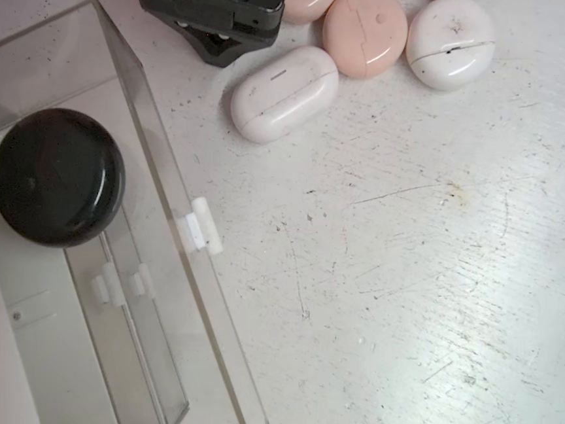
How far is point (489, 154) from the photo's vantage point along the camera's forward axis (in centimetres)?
27.8

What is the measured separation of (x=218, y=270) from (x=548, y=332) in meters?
0.20

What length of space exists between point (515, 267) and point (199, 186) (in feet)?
0.64

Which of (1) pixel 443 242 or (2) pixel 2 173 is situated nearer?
(2) pixel 2 173

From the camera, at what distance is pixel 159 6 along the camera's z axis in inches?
7.41

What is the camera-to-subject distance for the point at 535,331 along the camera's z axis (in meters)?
0.27

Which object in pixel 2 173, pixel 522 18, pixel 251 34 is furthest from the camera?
pixel 522 18

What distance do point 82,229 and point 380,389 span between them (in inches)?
7.55

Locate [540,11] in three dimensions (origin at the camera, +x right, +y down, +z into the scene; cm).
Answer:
(15.5, -11.4, 28.8)

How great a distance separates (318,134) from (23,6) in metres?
0.21

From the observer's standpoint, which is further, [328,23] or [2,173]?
[328,23]

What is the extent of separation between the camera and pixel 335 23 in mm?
269

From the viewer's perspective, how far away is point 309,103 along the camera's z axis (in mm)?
263

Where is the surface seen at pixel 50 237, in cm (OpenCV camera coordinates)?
(-8.7, 0.9, 15.7)

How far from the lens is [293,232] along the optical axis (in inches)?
10.74

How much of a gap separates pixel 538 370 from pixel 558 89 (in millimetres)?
157

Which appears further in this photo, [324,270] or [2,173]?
[324,270]

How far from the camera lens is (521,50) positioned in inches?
11.25

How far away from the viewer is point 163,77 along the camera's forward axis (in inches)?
11.18

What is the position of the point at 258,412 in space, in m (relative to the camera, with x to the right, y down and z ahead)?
(-0.015, 0.113, 0.257)

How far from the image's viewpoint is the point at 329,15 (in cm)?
27.3

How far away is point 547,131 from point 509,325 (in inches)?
4.37

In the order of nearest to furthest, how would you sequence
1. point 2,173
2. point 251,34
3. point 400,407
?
point 2,173 < point 251,34 < point 400,407
